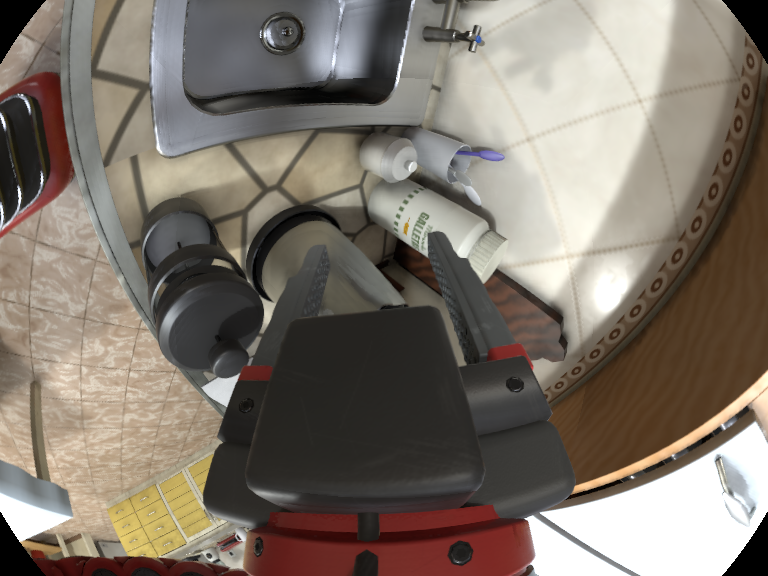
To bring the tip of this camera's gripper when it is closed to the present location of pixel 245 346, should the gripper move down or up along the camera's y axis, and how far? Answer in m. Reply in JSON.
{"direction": "down", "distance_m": 0.077}

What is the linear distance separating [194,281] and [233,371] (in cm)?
7.1

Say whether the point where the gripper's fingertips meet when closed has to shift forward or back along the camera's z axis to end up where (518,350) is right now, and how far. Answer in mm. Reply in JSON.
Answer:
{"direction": "back", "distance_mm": 92}

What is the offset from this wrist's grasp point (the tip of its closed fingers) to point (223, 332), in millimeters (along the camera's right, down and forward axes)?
(-124, 60, 18)

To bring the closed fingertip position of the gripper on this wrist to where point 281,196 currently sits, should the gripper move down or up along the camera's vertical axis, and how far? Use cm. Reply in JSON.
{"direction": "up", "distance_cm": 11.1}

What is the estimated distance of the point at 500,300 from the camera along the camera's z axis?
1.727 feet

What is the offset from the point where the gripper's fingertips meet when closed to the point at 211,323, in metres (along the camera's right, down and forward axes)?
(-0.126, 0.051, 0.005)

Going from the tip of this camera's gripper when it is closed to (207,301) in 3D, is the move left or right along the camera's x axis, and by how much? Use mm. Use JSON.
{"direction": "left", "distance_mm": 120}

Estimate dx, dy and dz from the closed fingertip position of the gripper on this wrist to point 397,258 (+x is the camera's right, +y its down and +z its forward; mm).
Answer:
(40, -54, 536)

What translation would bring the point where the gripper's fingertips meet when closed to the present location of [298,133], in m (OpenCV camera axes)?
(-0.114, -0.189, 0.148)

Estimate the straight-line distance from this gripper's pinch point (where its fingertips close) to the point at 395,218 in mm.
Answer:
321

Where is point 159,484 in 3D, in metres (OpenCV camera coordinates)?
(-2.309, 2.021, 1.507)

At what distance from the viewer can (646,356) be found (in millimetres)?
273

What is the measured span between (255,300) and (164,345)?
84 millimetres

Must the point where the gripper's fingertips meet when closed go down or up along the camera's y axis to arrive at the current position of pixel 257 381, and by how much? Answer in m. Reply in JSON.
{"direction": "down", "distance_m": 0.050}

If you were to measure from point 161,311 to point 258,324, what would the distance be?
3.44 inches

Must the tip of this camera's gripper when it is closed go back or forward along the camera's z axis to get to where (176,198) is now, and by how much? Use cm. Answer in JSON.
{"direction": "forward", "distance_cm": 6.9}

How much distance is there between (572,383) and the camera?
48.9 cm

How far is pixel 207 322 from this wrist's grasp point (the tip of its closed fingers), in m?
0.137

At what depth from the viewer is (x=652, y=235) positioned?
0.904 ft
